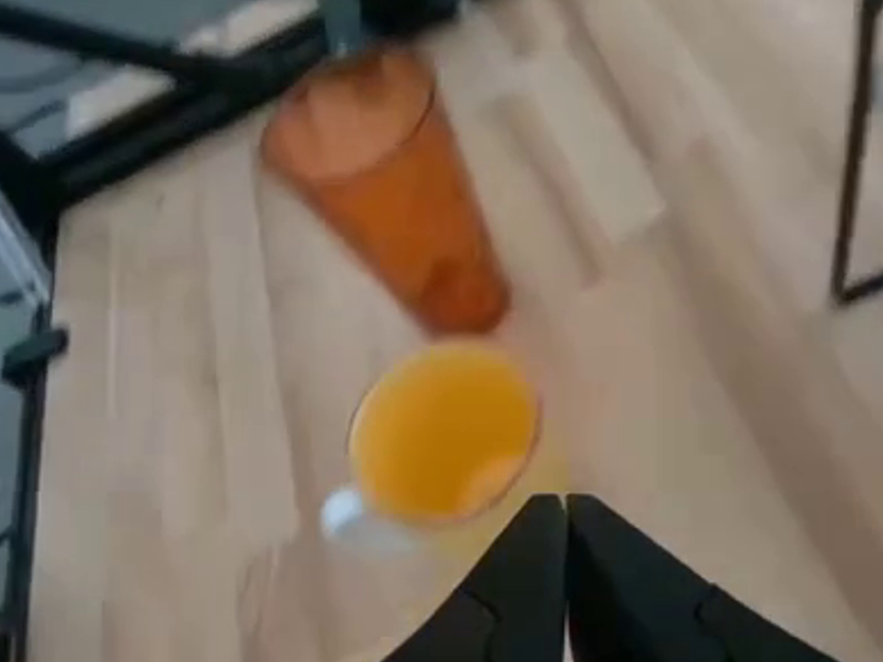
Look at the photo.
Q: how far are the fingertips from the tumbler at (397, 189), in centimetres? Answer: ~26.1 centimetres
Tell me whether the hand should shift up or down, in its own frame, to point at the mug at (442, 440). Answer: down
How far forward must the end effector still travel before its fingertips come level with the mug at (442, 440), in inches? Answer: ~8.2 inches
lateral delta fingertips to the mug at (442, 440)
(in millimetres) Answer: 37 millimetres left
